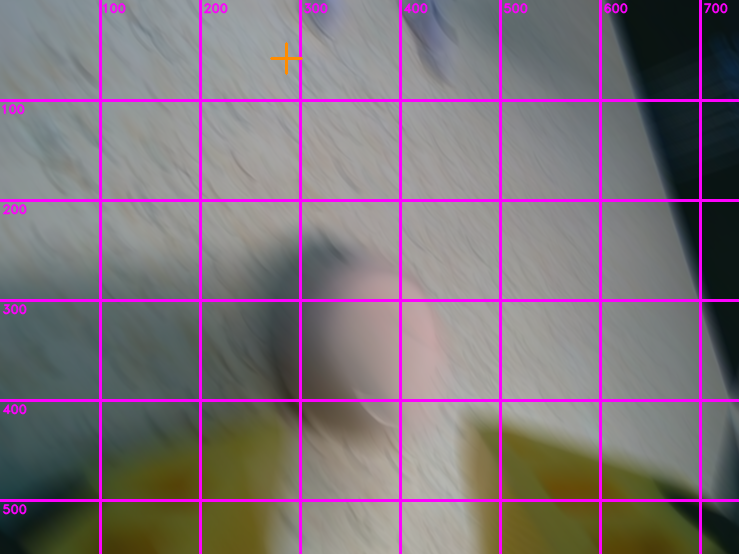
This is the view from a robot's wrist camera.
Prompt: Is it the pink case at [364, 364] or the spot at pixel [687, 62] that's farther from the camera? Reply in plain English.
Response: It's the spot at pixel [687, 62].

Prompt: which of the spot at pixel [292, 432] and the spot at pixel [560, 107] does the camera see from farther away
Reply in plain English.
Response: The farther one is the spot at pixel [560, 107].

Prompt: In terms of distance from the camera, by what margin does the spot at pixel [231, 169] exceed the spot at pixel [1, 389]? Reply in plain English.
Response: It's 0.042 metres deeper.

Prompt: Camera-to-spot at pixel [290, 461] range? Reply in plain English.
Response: That's 0.110 metres.

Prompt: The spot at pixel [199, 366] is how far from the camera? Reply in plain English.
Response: It's about 0.099 metres away.

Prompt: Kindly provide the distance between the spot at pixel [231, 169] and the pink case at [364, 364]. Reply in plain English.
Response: They're about 0.061 metres apart.

